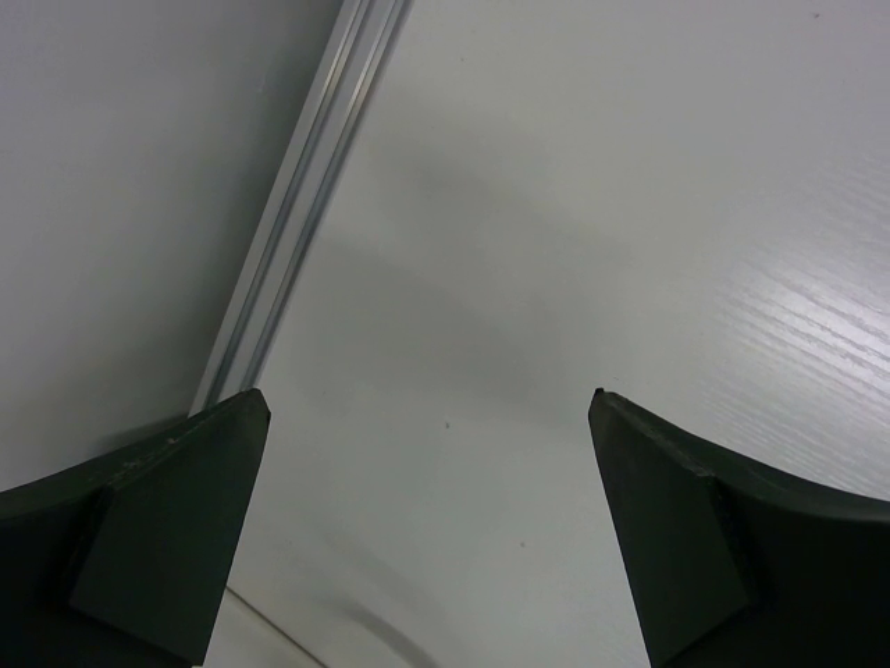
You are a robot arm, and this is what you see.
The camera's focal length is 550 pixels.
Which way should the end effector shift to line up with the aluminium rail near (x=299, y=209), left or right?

Left.

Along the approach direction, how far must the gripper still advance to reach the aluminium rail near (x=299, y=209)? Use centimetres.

17.0cm.

